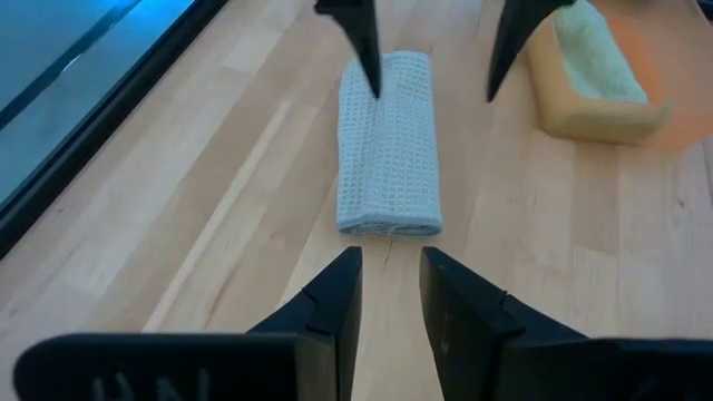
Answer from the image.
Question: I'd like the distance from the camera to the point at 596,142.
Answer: Around 16.0 in.

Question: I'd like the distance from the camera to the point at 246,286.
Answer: Around 12.1 in.

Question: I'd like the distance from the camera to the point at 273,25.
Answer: Around 18.6 in.

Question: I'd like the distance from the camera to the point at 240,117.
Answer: Around 15.5 in.

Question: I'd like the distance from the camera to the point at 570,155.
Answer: Around 15.5 in.

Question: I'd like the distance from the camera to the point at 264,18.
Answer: Around 18.8 in.

